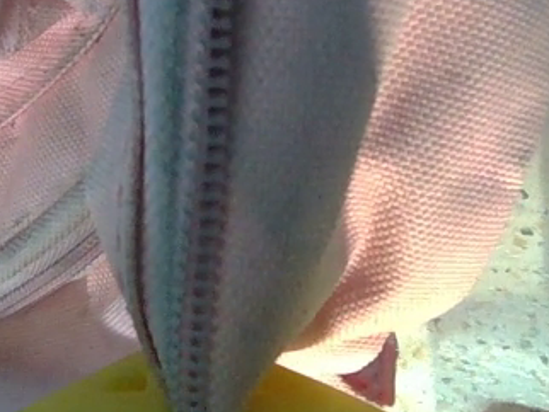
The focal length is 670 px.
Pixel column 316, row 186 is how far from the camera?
Judging by eye, pixel column 316, row 186 is 0.073 metres from the camera.
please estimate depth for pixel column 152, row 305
In camera coordinates, pixel column 152, row 305 has a depth of 0.073 metres.
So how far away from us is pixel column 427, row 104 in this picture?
The camera's distance to pixel column 427, row 104 comes out to 0.088 metres.
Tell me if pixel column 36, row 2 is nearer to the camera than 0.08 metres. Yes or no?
No
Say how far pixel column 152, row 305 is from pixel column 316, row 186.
Going straight from pixel column 152, row 305 to pixel column 316, row 186 covers 0.022 metres.
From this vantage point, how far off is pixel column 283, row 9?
Pixel column 283, row 9 has a depth from the camera of 0.065 metres.
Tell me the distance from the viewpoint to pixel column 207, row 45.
Seen from the camera, pixel column 207, row 45 lies at a depth of 0.063 metres.
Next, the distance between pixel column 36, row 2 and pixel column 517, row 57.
distance from pixel column 36, row 2 to pixel column 517, row 57 is roughly 0.084 metres
